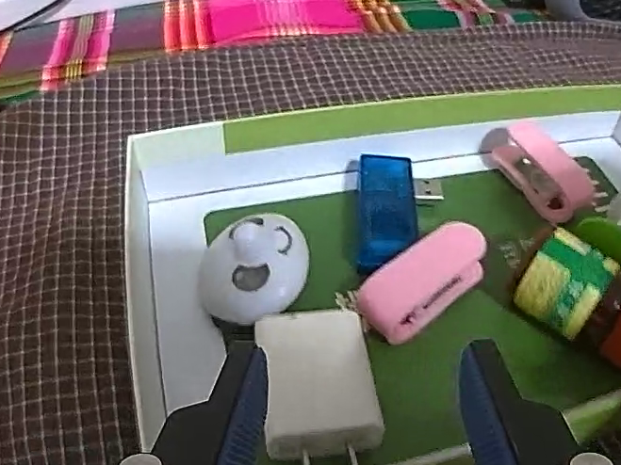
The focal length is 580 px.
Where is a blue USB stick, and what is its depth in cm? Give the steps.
Pixel: (384, 181)
Endpoints: (357, 214), (416, 215)
Apparent span = sqrt((416 - 357)^2 + (215 - 214)^2) = 59 px
True span: about 2.2 cm
Depth = focal length * true span / apparent span = 580 * 2.2 / 59 = 21.6 cm
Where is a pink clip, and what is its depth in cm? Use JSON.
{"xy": [405, 296], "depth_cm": 17.9}
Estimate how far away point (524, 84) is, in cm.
32.4
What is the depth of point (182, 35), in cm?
33.4
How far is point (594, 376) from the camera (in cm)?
18.4
